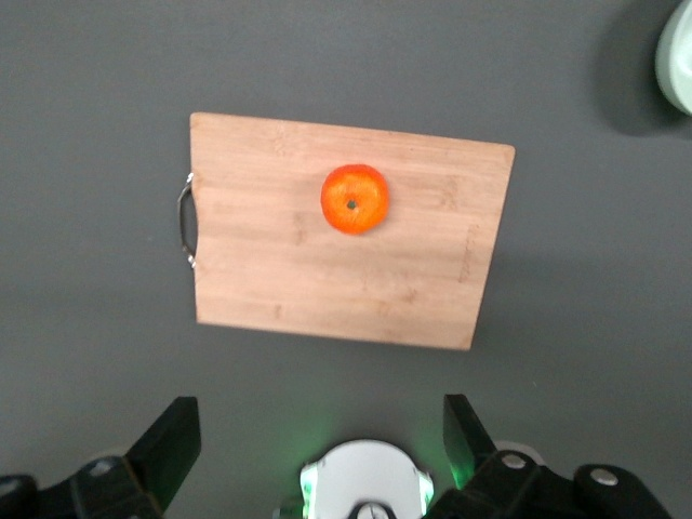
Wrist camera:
I need the width of the wooden cutting board. Round it. Around 0.33 meters, I'd say.
What's nearer the camera in this picture, the wooden cutting board or the orange? Going with the orange.
